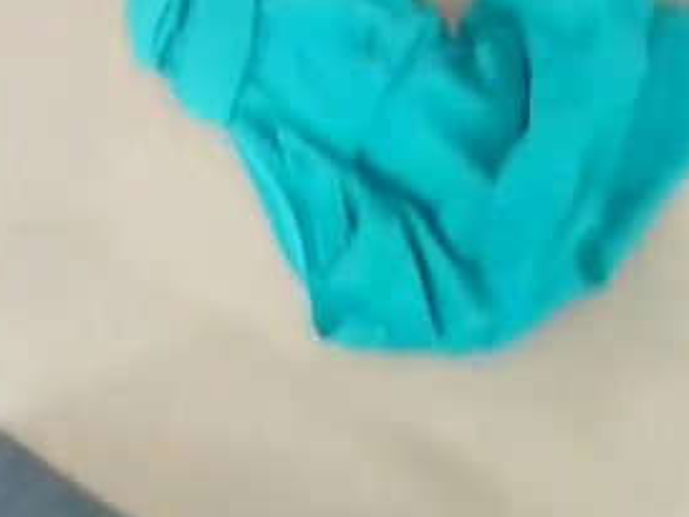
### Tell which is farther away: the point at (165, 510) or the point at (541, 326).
the point at (165, 510)

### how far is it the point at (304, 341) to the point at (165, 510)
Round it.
14 centimeters

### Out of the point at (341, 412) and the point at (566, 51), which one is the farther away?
the point at (341, 412)

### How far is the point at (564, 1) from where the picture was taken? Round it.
35 centimeters

